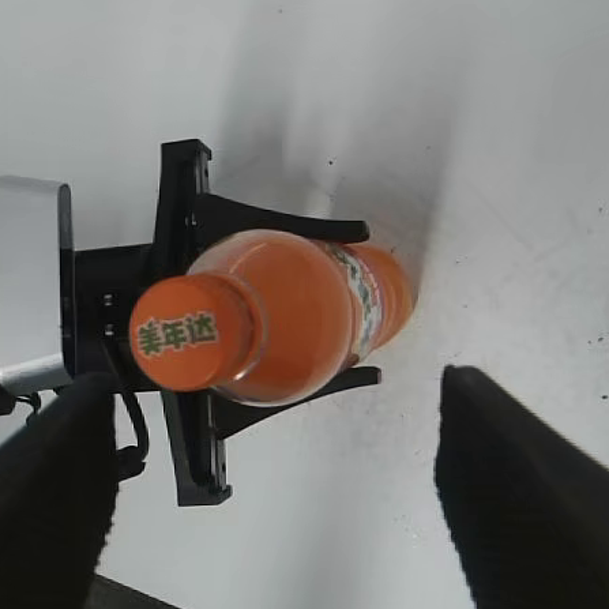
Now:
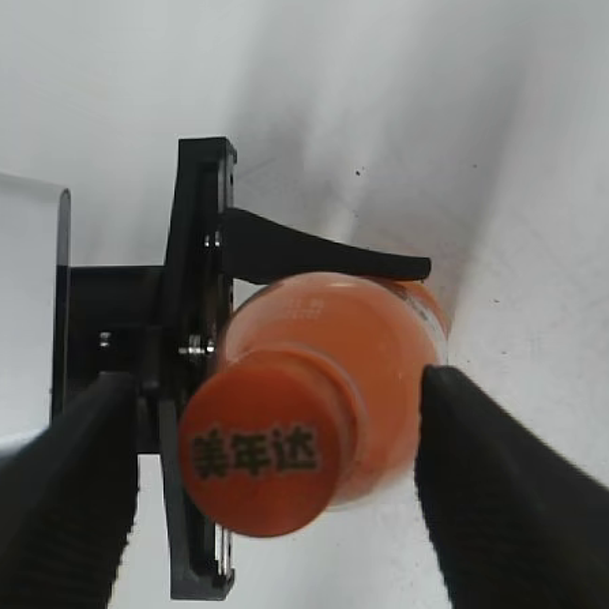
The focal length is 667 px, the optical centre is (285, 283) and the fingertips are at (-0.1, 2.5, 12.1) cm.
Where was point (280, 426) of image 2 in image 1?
[191, 314]
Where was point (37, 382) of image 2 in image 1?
[49, 320]
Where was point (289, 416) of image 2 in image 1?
[196, 308]
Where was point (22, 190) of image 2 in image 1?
[30, 186]
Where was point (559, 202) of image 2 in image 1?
[504, 171]
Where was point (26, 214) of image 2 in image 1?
[33, 204]
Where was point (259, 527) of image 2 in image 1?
[182, 380]
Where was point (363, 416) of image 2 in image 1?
[262, 318]
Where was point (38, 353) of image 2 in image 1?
[48, 300]
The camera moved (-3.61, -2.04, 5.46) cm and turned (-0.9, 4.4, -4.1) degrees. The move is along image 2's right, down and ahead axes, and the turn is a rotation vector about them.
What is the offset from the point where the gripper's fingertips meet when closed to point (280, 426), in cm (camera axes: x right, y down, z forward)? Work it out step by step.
Same point in image 1: (191, 314)
Lens distortion: small
Without the rotation = (191, 314) rotated by (0.9, -4.4, 4.1) degrees = (137, 295)
Parallax in x = 137 − 280 = -143 px
Pixels from centre = 137 − 285 = -148 px
Depth = (focal length × move right − pixels from centre × move ahead) / parallax = (667 × (-3.61) − (-148) × 5.46) / (-143) = (-2407.87 − (-808.08)) / (-143) = -1599.79 / (-143) = 11.2 cm
Right of the camera = (x − centre x) × depth / focal length = (280 − 285) × 11.2 / 667 = -0.1 cm
Down from the camera = (y − centre y) × depth / focal length = (426 − 283) × 11.2 / 667 = 2.4 cm
From the fingertips = (right, down, depth) − fingertips = (-0.1, 2.4, 11.2) − (-0.1, 2.5, 12.1) = (0.0, -0.1, -0.9) cm
Is that point where the fingertips would close? yes
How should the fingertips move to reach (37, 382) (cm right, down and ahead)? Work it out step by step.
Same point in image 1: (49, 320)
Lens distortion: small
Without the rotation = (49, 320) rotated by (0.9, -4.4, 4.1) degrees = (-12, 291)
Parallax in y = 291 − 382 = -91 px
Pixels from centre = 291 − 283 = 8 px
Depth = (focal length × move down − pixels from centre × move ahead) / parallax = (667 × (-2.04) − 8 × 5.46) / (-91) = (-1360.68 − 43.68) / (-91) = -1404.36 / (-91) = 15.4 cm
Right of the camera = (x − centre x) × depth / focal length = (37 − 285) × 15.4 / 667 = -5.7 cm
Down from the camera = (y − centre y) × depth / focal length = (382 − 283) × 15.4 / 667 = 2.3 cm
From the fingertips = (right, down, depth) − fingertips = (-5.7, 2.3, 15.4) − (-0.1, 2.5, 12.1) = (-5.6, -0.2, 3.3) cm
Is that point where the fingertips would close? no
